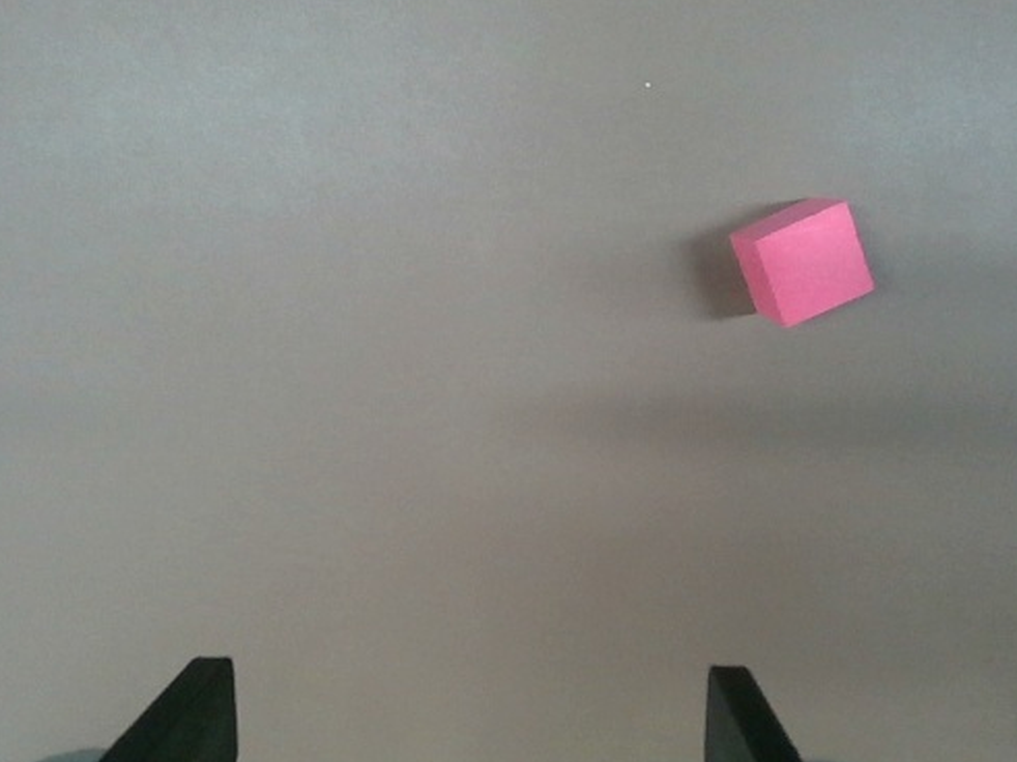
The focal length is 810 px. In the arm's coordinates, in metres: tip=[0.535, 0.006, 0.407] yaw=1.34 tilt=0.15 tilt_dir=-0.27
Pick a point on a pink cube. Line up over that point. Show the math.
Pink cube: pixel (802, 261)
Going straight down, the gripper lands at: (510, 357)
Gap right in the picture ≈ 0.180 m
Gap up in the picture ≈ 0.067 m
Picture right, in the arm's axes = (cos(yaw), sin(yaw)) = (cos(1.34), sin(1.34)) = (0.229, 0.973)
Picture up, in the arm's axes = (-sin(yaw), cos(yaw)) = (-0.973, 0.229)
Move = gap right × picture right + gap up × picture up = 0.180 × (0.229, 0.973) + 0.067 × (-0.973, 0.229) = (-0.024, 0.190) m
Goal = tip + move = (0.535, 0.006) + (-0.024, 0.190) = (0.511, 0.196) m
Length of the move = √((-0.024)² + 0.190²) = 0.192 m
Lined up already (within 0.02 m)? 0.192 ≥ 0.02, so no
